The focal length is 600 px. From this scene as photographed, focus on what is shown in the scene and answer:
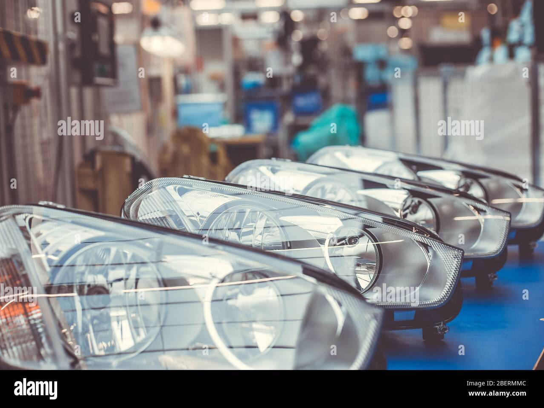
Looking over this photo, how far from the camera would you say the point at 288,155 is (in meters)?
8.95

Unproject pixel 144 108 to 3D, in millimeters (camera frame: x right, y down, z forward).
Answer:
(-1407, -1060, 6581)

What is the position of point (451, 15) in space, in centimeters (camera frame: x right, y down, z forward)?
(308, -324, 1024)

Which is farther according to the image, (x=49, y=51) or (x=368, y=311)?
(x=49, y=51)

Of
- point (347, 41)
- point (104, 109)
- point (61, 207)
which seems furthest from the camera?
point (347, 41)

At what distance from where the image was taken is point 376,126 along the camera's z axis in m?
8.33

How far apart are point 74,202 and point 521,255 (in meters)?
2.34

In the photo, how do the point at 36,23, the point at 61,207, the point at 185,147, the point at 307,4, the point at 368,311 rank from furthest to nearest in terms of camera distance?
the point at 307,4 → the point at 185,147 → the point at 36,23 → the point at 61,207 → the point at 368,311

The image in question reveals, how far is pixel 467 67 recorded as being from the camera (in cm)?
538

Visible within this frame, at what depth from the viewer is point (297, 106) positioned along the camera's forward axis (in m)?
9.53

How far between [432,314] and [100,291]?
66 centimetres

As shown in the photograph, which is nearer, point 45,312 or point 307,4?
point 45,312

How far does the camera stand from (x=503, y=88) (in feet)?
13.9

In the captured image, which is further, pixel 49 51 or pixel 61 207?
pixel 49 51

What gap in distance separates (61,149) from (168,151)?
9.58 ft

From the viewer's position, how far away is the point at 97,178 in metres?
3.20

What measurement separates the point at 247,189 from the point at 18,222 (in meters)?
0.50

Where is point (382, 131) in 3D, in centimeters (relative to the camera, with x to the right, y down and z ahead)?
(153, -101, 827)

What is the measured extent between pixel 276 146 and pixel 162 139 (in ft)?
6.78

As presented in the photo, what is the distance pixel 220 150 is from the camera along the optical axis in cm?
611

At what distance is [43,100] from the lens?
3.56 meters

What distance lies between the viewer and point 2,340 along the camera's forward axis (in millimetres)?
1012

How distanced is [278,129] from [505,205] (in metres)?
7.49
